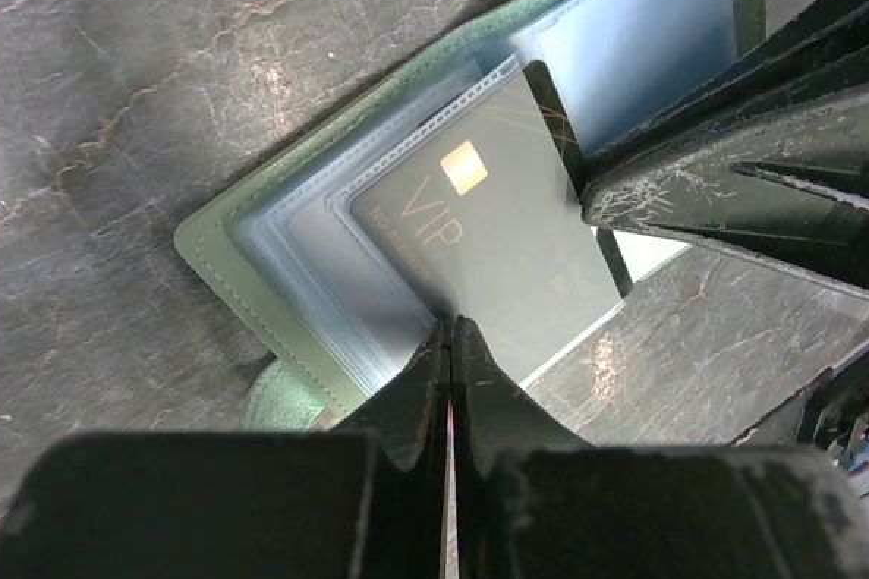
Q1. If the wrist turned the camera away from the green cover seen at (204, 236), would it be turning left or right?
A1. Right.

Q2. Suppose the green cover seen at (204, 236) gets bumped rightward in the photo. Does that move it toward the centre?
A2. Yes.

